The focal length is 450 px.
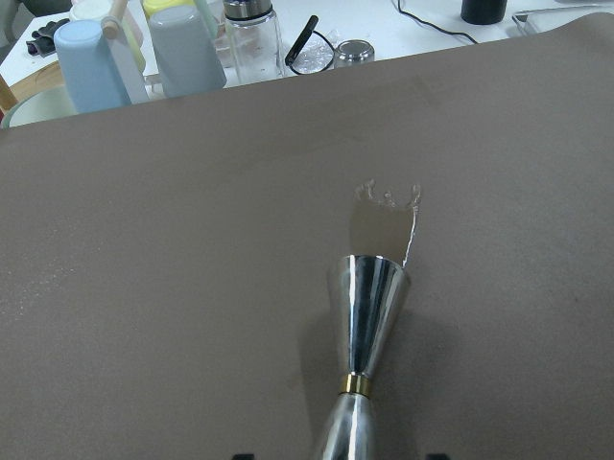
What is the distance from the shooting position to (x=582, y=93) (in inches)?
15.57

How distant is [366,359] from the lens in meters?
0.215

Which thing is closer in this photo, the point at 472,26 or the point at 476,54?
the point at 476,54

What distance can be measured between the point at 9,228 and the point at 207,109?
0.202m

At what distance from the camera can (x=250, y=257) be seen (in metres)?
0.303

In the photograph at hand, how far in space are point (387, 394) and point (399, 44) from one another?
636 millimetres

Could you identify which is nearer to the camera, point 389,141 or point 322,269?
point 322,269

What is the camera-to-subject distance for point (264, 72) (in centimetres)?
50.7

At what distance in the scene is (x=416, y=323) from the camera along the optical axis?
256 mm

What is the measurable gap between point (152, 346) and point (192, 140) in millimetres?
209

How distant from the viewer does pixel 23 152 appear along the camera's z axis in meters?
0.421

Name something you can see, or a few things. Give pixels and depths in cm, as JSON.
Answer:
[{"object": "steel jigger", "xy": [365, 335], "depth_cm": 22.0}]

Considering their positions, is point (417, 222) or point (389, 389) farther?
point (417, 222)

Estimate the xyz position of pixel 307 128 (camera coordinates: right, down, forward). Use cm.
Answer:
(0.0, -9.3, 40.1)

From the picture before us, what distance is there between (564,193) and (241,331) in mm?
242

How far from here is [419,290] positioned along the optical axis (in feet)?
0.891

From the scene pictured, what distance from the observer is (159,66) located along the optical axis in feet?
1.595

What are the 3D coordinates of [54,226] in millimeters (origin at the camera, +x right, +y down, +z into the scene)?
(-196, -5, 345)
